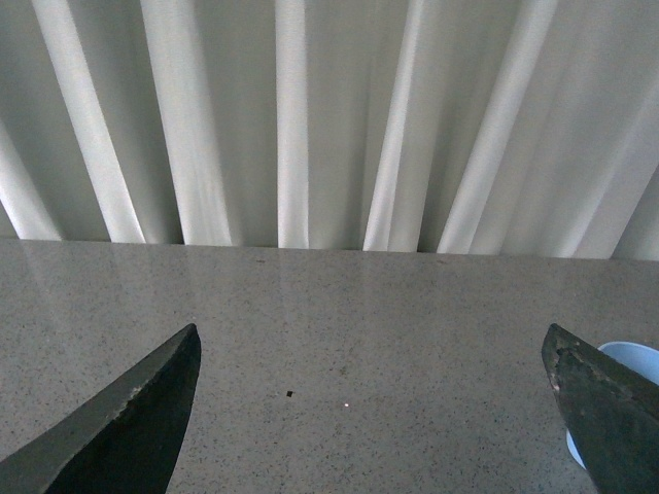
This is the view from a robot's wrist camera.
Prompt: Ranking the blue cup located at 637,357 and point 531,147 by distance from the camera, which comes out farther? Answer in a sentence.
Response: Point 531,147 lies farther out.

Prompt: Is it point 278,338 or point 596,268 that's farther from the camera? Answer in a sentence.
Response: Point 596,268 is the farther one.

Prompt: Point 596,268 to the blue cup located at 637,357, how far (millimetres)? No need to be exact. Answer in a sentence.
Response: My estimate is 342 mm.

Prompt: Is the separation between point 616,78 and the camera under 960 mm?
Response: Yes

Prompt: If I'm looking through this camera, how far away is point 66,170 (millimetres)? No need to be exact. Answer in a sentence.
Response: Point 66,170 sits about 629 mm away.

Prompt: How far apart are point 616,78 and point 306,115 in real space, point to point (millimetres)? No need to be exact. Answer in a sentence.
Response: They're about 397 mm apart.

